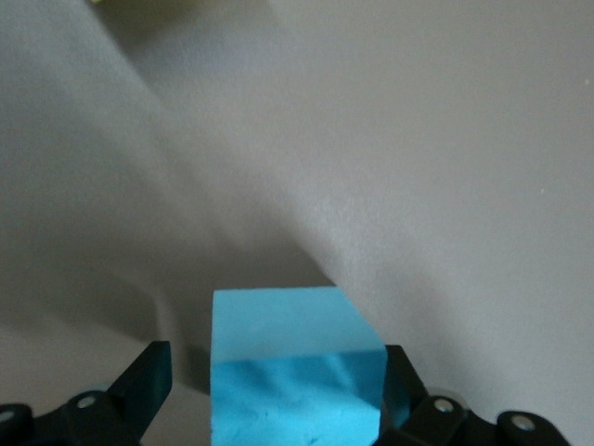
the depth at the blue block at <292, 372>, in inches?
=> 5 inches.
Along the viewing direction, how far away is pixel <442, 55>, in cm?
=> 17 centimeters.
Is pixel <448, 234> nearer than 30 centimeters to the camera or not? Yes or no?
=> Yes.
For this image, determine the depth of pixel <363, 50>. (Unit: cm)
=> 16 centimeters.
